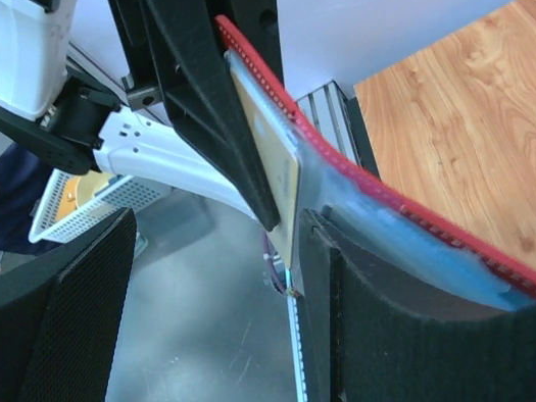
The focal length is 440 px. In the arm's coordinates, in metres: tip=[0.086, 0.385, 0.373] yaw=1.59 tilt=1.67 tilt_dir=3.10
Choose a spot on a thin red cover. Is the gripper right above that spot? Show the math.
Thin red cover: at (390, 198)
Spot straight below the gripper: below the image
Gap right in the image ~ 0.056 m
Gap up in the image ~ -0.016 m (measured in the arm's xy plane; from this camera angle, the point appears above the landing spot)
Image right, in the arm's axes = (cos(yaw), sin(yaw)) = (cos(1.59), sin(1.59)) = (-0.019, 1.000)
Image up, in the arm's axes = (-sin(yaw), cos(yaw)) = (-1.000, -0.019)
Move = gap right * image right + gap up * image up = 0.056 * (-0.019, 1.000) + (-0.016) * (-1.000, -0.019) = (0.015, 0.056) m
Goal = tip + move = (0.086, 0.385) + (0.015, 0.056) = (0.101, 0.441) m
Distance to move = sqrt(0.015**2 + 0.056**2) = 0.058 m
Lined up (within 0.02 m)? 0.058 >= 0.02, so no
